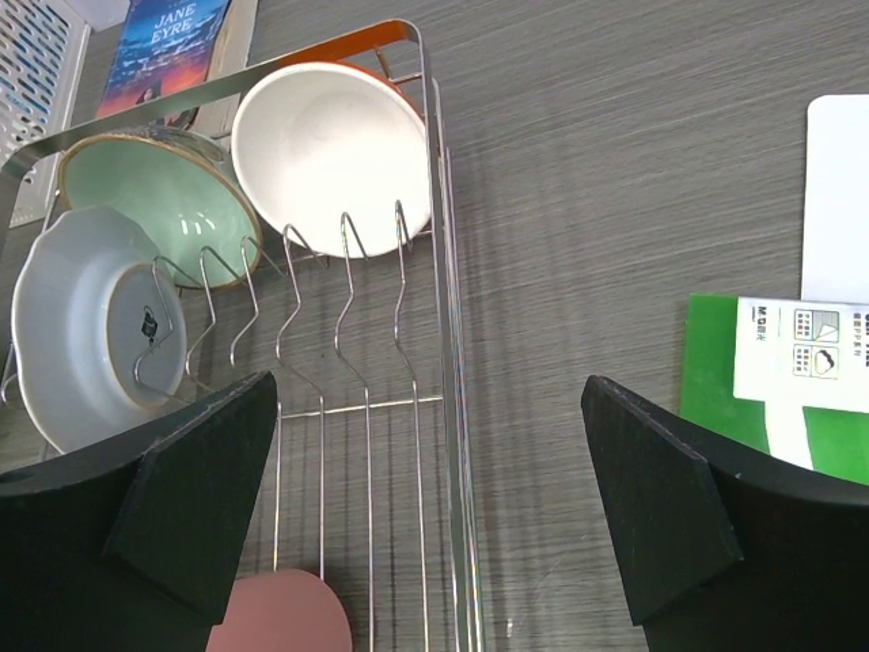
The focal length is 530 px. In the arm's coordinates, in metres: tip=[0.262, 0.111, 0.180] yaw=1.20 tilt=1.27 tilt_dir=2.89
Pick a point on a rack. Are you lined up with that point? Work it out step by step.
Rack: at (448, 420)
Spot straight below the gripper: (534, 462)
Error right in the image ~ -0.014 m
Error up in the image ~ 0.004 m
Image right, in the arm's axes = (cos(yaw), sin(yaw)) = (cos(1.20), sin(1.20)) = (0.362, 0.932)
Image up, in the arm's axes = (-sin(yaw), cos(yaw)) = (-0.932, 0.362)
Move = error right * image right + error up * image up = -0.014 * (0.362, 0.932) + 0.004 * (-0.932, 0.362) = (-0.009, -0.012) m
Target = tip + move = (0.262, 0.111) + (-0.009, -0.012) = (0.253, 0.099) m
Distance to move = sqrt((-0.009)**2 + (-0.012)**2) = 0.015 m
Lined up (within 0.02 m)? 0.015 < 0.02, so yes
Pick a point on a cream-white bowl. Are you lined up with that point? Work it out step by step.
Cream-white bowl: at (91, 311)
Spot straight below the gripper: (534, 462)
Error right in the image ~ -0.196 m
Error up in the image ~ 0.064 m
Image right, in the arm's axes = (cos(yaw), sin(yaw)) = (cos(1.20), sin(1.20)) = (0.362, 0.932)
Image up, in the arm's axes = (-sin(yaw), cos(yaw)) = (-0.932, 0.362)
Move = error right * image right + error up * image up = -0.196 * (0.362, 0.932) + 0.064 * (-0.932, 0.362) = (-0.131, -0.160) m
Target = tip + move = (0.262, 0.111) + (-0.131, -0.160) = (0.131, -0.049) m
Distance to move = sqrt((-0.131)**2 + (-0.160)**2) = 0.207 m
Lined up (within 0.02 m)? 0.207 >= 0.02, so no
